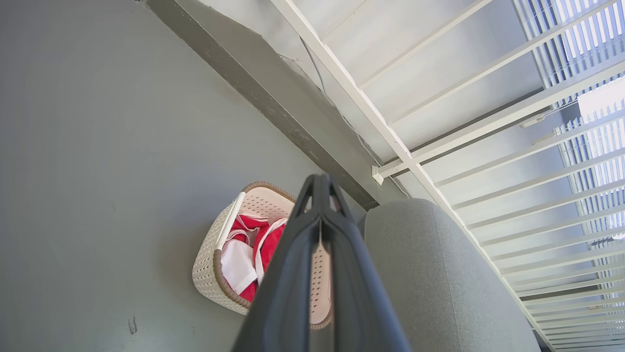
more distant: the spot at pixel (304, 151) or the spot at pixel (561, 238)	The spot at pixel (561, 238)
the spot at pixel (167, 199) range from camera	0.46 meters
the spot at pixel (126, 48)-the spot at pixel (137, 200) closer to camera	The spot at pixel (137, 200)
